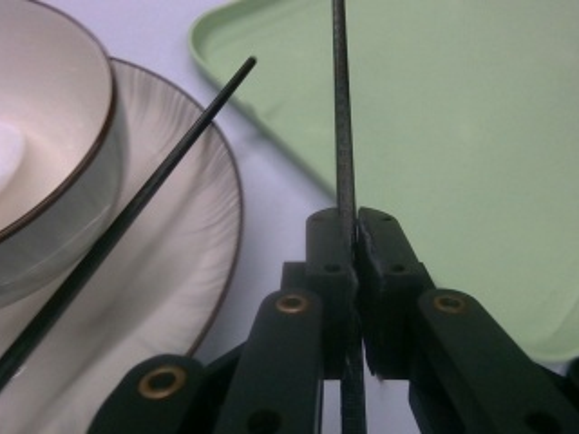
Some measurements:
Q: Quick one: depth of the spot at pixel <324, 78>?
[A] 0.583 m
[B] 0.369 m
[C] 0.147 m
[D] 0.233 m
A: D
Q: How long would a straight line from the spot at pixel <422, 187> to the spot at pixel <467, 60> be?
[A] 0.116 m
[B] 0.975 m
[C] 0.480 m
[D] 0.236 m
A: A
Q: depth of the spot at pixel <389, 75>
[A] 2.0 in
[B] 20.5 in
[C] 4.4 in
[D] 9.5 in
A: D
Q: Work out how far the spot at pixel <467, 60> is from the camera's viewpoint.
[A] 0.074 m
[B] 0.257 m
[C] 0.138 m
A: B
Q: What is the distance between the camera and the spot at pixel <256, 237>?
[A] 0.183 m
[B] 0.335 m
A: A
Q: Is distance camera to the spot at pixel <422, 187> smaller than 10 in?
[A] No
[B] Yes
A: B
